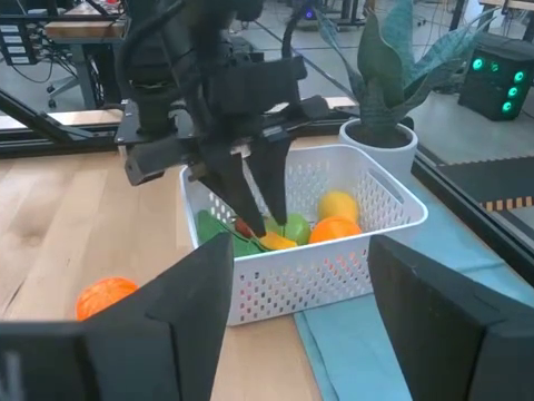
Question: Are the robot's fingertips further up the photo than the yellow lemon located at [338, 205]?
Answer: no

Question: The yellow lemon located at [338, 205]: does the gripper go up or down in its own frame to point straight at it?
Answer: down

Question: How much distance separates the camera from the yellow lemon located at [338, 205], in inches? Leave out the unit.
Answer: 15.1

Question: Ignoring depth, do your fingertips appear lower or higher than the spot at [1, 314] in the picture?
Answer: higher

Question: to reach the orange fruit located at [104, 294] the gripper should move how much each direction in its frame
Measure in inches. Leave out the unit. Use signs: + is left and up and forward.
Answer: [5.5, -4.6, 5.7]

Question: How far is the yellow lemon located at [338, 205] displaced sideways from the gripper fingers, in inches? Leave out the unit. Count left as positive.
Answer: -2.5

